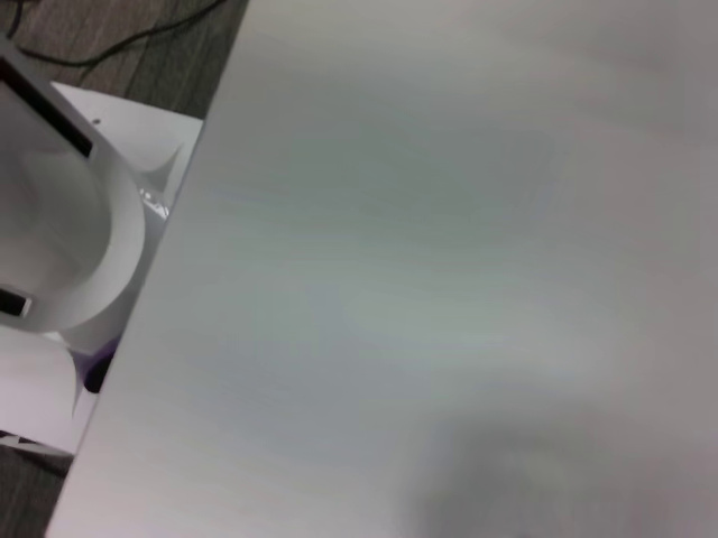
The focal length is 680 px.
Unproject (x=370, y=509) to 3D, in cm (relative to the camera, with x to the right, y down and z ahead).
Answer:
(0.1, 7.0, 20.0)

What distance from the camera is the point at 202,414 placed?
0.688 ft

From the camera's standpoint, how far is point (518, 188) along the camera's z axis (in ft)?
0.733

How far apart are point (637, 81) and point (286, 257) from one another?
0.432ft

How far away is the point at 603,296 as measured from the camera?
0.697 ft

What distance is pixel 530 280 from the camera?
0.706ft

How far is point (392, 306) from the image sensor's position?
8.48 inches

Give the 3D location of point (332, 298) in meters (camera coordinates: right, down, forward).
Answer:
(-0.011, 0.009, 0.217)

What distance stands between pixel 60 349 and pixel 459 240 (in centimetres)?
59.7

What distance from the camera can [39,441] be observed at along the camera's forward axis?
69.3 cm

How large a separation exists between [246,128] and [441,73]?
70 mm

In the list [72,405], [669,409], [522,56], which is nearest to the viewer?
[669,409]

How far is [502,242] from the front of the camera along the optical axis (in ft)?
0.718

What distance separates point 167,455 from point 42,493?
3.086 ft

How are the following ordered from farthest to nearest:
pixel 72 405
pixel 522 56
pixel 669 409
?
pixel 72 405
pixel 522 56
pixel 669 409

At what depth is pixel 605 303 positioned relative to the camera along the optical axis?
0.212 meters

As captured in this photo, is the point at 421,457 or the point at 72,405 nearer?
the point at 421,457

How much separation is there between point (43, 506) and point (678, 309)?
3.372 ft

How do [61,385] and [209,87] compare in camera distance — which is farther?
[209,87]

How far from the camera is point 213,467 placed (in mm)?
206

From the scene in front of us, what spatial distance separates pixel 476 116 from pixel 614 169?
0.048 metres

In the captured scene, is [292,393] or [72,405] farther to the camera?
[72,405]

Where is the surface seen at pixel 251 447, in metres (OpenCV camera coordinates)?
(-0.035, 0.054, 0.207)
